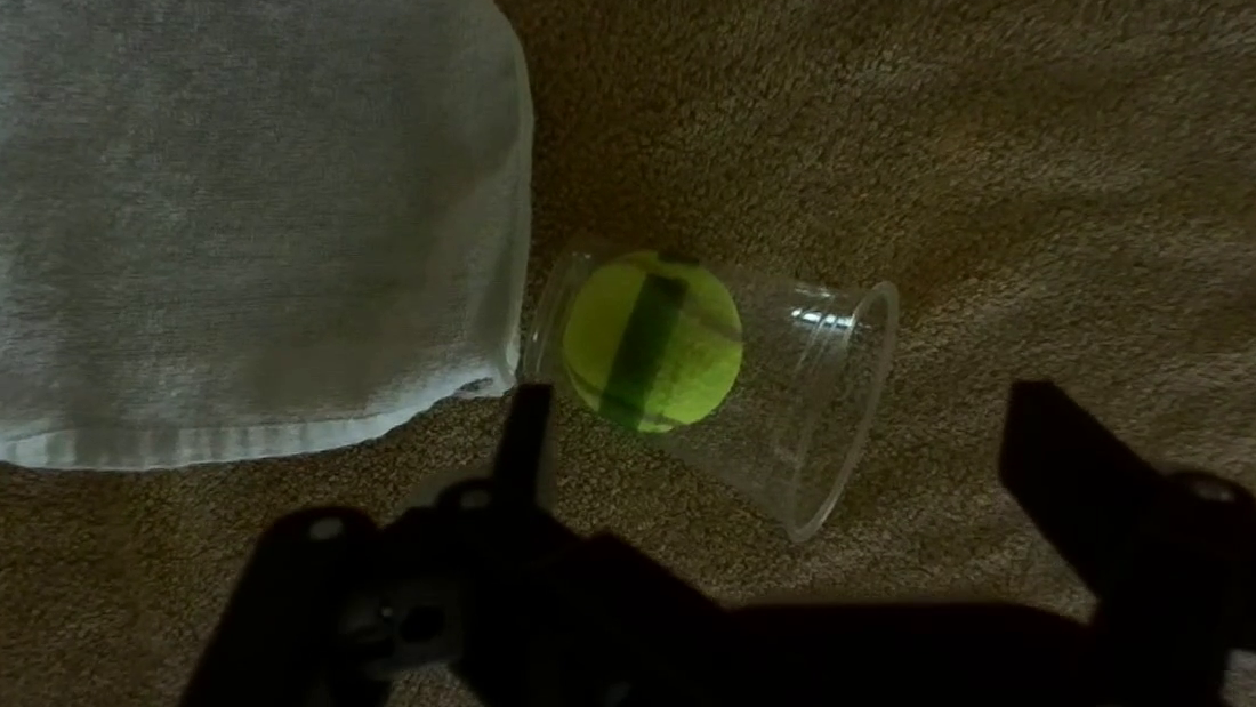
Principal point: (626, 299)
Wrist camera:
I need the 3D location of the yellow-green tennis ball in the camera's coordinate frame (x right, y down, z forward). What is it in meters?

(0.009, 0.008, 0.273)

